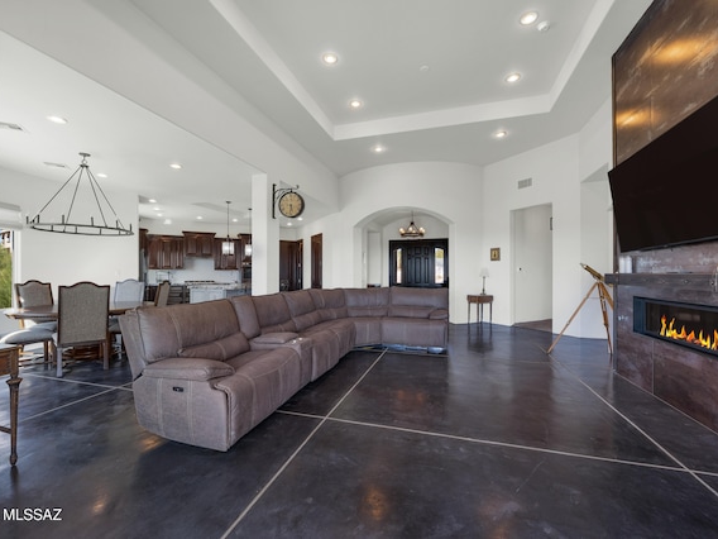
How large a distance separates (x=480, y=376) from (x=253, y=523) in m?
2.78

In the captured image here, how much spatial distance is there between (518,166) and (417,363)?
194 inches

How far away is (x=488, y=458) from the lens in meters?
1.98

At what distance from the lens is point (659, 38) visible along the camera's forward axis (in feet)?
9.52

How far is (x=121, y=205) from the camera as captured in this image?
20.4 ft

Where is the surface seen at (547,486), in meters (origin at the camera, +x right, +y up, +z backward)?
(1.03, -1.18, -1.72)

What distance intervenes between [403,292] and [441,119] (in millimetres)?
2987

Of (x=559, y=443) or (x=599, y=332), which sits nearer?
(x=559, y=443)

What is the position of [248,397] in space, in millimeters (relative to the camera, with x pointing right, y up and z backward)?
(-761, -882, -2162)

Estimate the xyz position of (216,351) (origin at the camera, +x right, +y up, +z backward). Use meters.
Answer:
(-1.20, -0.69, -2.65)

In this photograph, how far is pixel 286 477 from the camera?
180cm

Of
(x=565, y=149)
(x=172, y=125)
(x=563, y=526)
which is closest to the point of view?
(x=563, y=526)

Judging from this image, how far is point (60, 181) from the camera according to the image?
542cm

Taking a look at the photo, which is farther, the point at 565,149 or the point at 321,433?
the point at 565,149

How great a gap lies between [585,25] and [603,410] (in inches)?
154

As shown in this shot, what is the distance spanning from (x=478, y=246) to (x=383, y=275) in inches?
147

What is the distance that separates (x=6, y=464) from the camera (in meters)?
1.89

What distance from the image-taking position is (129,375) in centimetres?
364

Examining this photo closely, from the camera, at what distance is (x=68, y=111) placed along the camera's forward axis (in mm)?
3135

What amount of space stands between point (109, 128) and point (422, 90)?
13.3 ft

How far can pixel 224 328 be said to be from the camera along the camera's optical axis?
9.57 feet

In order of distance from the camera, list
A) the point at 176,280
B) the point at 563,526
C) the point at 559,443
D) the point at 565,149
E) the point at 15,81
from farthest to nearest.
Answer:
the point at 176,280
the point at 565,149
the point at 15,81
the point at 559,443
the point at 563,526
